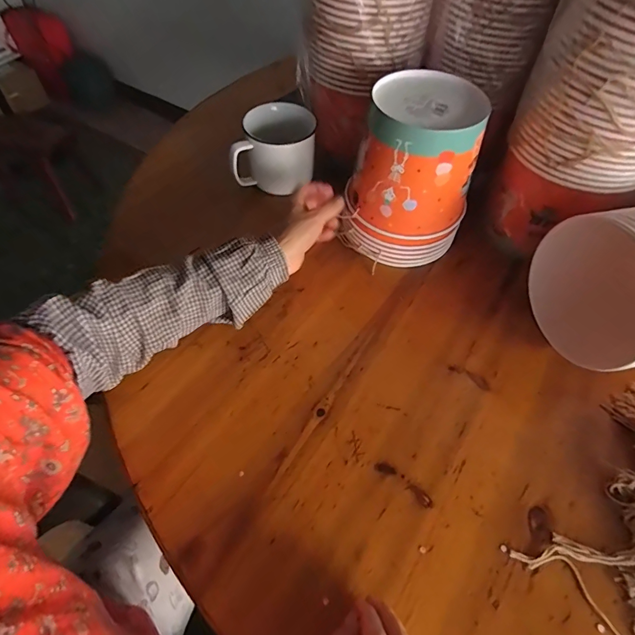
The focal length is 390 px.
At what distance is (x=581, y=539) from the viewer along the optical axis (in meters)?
0.361

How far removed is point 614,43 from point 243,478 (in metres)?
0.515

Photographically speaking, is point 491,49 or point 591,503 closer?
point 591,503

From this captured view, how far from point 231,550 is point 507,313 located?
0.422 m

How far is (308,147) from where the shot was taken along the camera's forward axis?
1.846 feet

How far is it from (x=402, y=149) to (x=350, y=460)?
1.079 feet

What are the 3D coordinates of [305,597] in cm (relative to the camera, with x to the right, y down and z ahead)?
(-1.0, 23.4, 32.9)

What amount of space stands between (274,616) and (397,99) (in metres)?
0.518

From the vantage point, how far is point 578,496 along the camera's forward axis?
1.258ft

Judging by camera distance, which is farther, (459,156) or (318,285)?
(318,285)

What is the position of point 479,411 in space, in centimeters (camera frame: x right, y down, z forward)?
(17.7, 10.3, 42.9)

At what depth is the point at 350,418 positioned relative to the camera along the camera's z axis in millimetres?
420

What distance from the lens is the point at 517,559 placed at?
0.350 metres

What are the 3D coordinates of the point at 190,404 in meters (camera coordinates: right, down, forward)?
(-0.137, 0.094, 0.423)

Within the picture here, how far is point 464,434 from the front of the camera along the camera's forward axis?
1.358 feet

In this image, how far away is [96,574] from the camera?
0.483 m

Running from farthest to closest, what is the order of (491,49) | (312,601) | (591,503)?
1. (491,49)
2. (591,503)
3. (312,601)

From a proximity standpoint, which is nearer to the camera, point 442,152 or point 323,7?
point 442,152

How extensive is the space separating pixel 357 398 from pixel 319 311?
125 mm

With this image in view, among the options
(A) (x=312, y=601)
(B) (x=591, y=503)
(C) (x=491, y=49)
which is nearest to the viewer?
(A) (x=312, y=601)

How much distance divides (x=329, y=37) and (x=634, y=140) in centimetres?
36.5

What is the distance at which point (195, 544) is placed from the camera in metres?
0.349

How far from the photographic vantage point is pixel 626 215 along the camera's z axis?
1.277 feet
